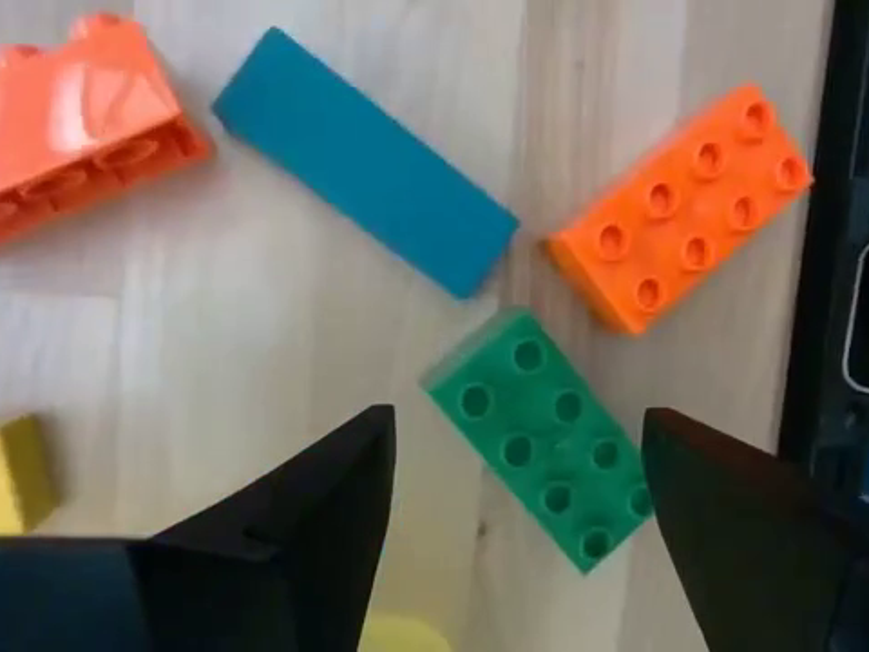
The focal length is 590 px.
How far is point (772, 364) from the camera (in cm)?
17.7
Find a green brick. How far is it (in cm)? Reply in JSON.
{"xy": [544, 444], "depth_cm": 14.0}
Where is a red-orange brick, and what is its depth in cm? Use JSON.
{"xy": [28, 134], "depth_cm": 10.5}
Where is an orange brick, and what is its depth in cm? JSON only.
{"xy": [681, 207], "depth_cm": 14.5}
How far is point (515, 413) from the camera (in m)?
0.138
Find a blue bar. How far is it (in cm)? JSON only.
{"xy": [362, 163], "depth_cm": 13.4}
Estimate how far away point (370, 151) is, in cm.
13.4
